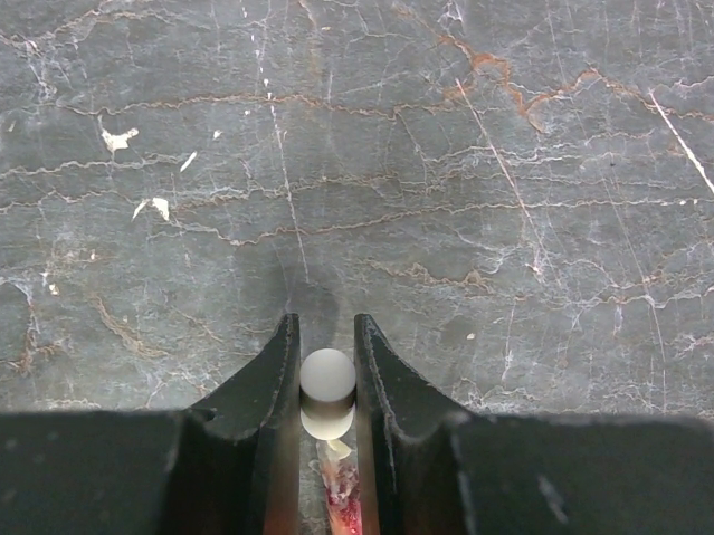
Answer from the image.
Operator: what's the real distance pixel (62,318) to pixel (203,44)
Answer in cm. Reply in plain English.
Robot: The straight-line distance between pixel (62,318) and pixel (203,44) is 10.0 centimeters.
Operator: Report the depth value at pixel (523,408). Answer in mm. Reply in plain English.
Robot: The range from the camera to pixel (523,408) is 197 millimeters.
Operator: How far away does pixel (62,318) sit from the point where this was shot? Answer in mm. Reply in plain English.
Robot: The estimated depth of pixel (62,318) from the camera is 149 millimeters.
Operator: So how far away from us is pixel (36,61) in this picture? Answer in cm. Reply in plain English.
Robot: Relative to the camera, pixel (36,61) sits at a depth of 14.4 centimeters.
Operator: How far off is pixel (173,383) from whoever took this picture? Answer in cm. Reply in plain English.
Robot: The depth of pixel (173,383) is 15.9 centimeters.
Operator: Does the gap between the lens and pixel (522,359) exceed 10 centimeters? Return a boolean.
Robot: True
